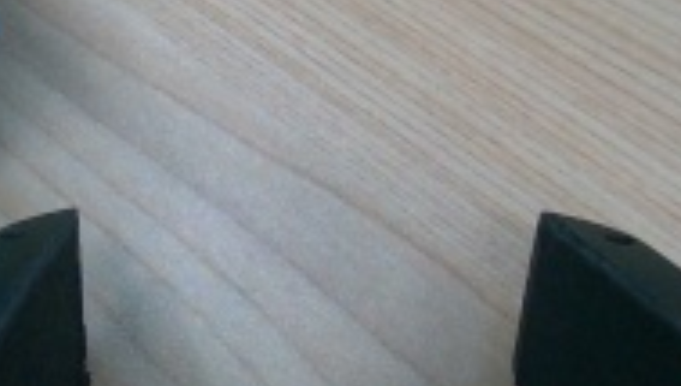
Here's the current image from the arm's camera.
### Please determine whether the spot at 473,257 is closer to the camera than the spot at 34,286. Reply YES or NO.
NO

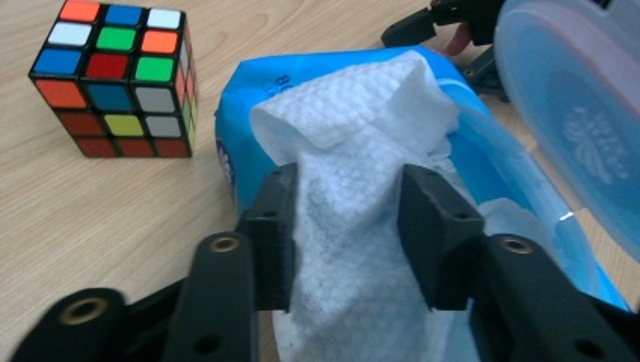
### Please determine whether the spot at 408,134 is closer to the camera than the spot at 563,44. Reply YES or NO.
NO

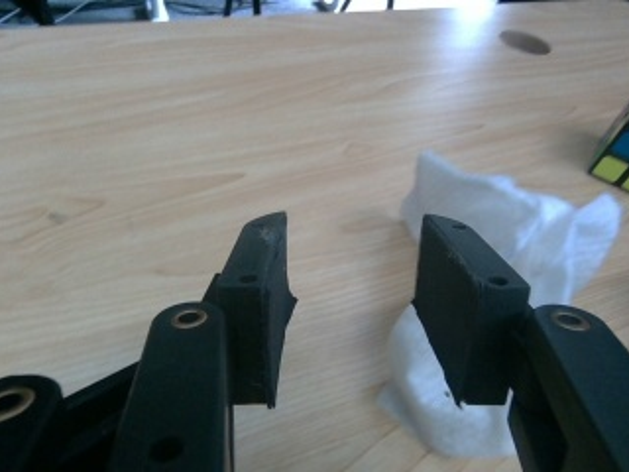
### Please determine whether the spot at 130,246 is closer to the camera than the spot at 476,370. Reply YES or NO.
NO

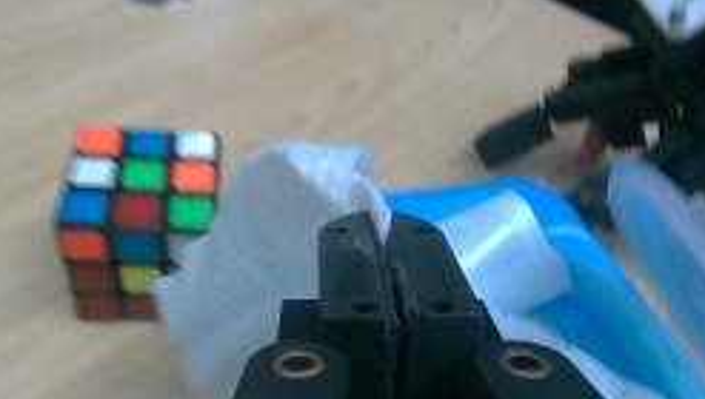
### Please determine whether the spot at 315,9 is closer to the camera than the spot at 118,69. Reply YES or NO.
NO

